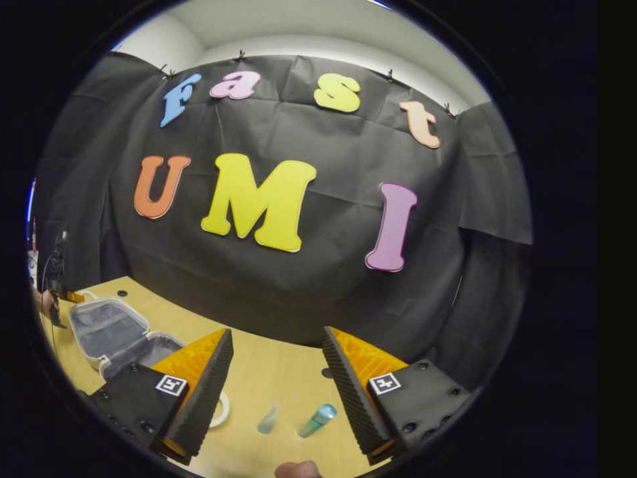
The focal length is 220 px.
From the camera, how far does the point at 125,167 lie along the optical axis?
556 millimetres

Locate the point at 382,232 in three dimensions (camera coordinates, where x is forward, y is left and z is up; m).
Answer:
(0.668, -0.203, 0.026)

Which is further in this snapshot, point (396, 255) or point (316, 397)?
point (396, 255)

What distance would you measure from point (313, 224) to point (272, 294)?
11.23 inches

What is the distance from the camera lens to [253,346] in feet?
1.971

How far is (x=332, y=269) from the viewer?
2.198ft

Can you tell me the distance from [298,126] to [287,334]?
823 mm

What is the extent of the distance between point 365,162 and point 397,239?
0.298 metres

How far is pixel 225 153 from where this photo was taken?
0.650 metres

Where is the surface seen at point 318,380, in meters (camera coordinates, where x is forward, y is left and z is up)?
(0.513, -0.022, -0.460)

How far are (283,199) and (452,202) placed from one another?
611 mm

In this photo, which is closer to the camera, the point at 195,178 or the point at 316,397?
the point at 316,397

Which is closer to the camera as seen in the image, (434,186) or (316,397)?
(316,397)

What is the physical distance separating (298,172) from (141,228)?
60.6 centimetres

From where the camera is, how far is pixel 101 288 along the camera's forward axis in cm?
50.9

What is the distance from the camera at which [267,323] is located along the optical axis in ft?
2.279

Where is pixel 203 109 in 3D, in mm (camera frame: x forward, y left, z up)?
(618, 400, 589)

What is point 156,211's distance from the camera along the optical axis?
0.614 m

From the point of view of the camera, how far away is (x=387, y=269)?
0.674 metres

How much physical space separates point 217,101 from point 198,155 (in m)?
0.268

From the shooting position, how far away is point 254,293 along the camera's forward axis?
0.678m
